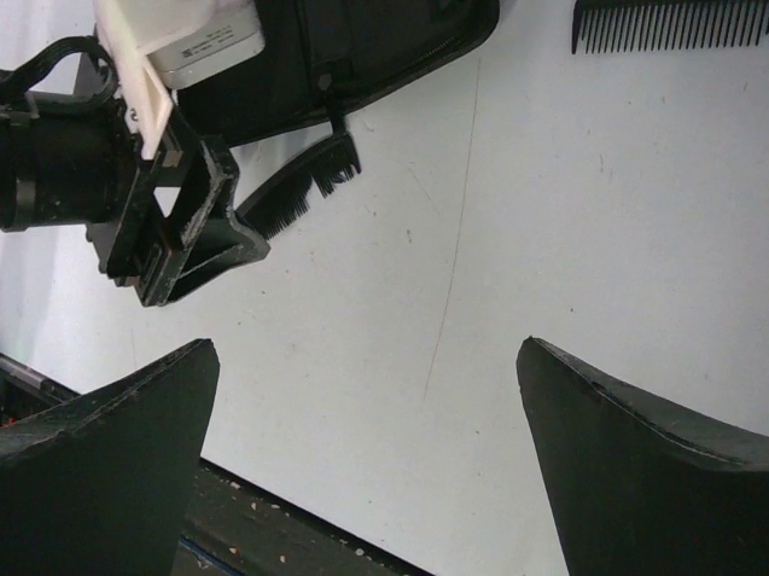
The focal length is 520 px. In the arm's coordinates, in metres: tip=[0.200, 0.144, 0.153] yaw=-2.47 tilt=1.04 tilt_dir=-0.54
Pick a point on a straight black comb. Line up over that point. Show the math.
Straight black comb: pixel (622, 23)
Where the gripper would land: (507, 334)
Gap right in the image ~ 0.059 m
Gap up in the image ~ 0.146 m
Image right, in the arm's axes = (cos(yaw), sin(yaw)) = (cos(-2.47), sin(-2.47)) = (-0.783, -0.622)
Image up, in the arm's axes = (-sin(yaw), cos(yaw)) = (0.622, -0.783)
Move = gap right * image right + gap up * image up = 0.059 * (-0.783, -0.622) + 0.146 * (0.622, -0.783) = (0.045, -0.151) m
Target = tip + move = (0.200, 0.144) + (0.045, -0.151) = (0.245, -0.007) m
Length of the move = sqrt(0.045**2 + (-0.151)**2) = 0.158 m
Already lined up (within 0.02 m)? 0.158 >= 0.02, so no
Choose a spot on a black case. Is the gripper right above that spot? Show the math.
Black case: pixel (351, 45)
Where the gripper would land: (507, 334)
Gap right in the image ~ -0.085 m
Gap up in the image ~ 0.170 m
Image right, in the arm's axes = (cos(yaw), sin(yaw)) = (cos(-2.47), sin(-2.47)) = (-0.783, -0.622)
Image up, in the arm's axes = (-sin(yaw), cos(yaw)) = (0.622, -0.783)
Move = gap right * image right + gap up * image up = -0.085 * (-0.783, -0.622) + 0.170 * (0.622, -0.783) = (0.172, -0.080) m
Target = tip + move = (0.200, 0.144) + (0.172, -0.080) = (0.372, 0.064) m
Length of the move = sqrt(0.172**2 + (-0.080)**2) = 0.190 m
Lined up (within 0.02 m)? 0.190 >= 0.02, so no
